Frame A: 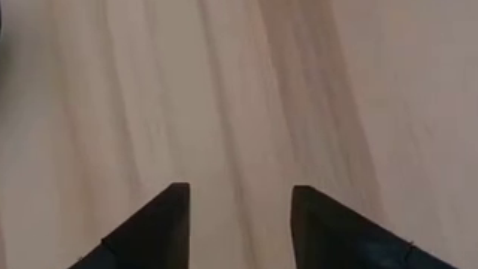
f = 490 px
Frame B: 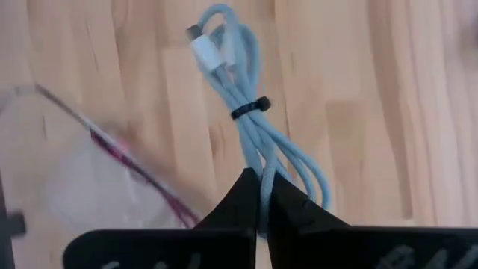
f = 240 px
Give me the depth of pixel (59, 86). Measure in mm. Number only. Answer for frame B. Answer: 273
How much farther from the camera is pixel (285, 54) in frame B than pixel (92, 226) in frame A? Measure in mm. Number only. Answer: 104
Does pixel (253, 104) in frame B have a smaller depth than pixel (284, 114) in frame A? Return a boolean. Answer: True
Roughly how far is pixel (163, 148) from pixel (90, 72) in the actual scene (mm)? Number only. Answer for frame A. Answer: 43
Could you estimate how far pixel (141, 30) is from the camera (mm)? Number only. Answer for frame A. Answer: 192
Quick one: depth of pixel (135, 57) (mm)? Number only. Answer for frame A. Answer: 191
